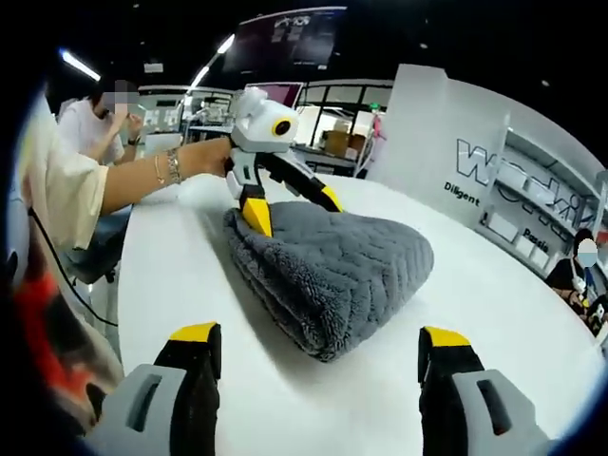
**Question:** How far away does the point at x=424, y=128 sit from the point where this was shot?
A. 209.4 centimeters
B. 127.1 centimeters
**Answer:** A.

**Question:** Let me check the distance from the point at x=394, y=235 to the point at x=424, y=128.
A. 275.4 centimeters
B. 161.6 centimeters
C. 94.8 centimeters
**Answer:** A.

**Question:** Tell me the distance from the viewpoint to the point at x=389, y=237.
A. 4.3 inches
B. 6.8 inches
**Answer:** B.

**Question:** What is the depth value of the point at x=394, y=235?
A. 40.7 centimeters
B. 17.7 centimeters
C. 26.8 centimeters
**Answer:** B.

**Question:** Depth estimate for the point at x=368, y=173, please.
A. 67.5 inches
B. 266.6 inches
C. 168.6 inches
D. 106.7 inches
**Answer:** D.

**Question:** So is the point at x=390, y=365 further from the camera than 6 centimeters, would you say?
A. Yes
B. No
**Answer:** A.

